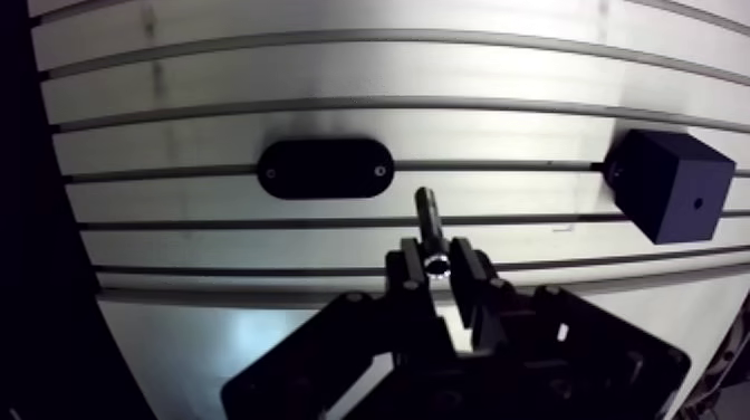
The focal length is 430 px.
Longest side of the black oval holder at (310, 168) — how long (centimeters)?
about 10 centimeters

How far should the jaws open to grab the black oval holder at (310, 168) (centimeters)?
about 4 centimeters

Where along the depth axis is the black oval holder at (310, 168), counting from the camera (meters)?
about 0.32 meters

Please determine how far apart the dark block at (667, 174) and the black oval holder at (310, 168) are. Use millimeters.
about 275 millimeters

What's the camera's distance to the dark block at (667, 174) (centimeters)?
about 26 centimeters

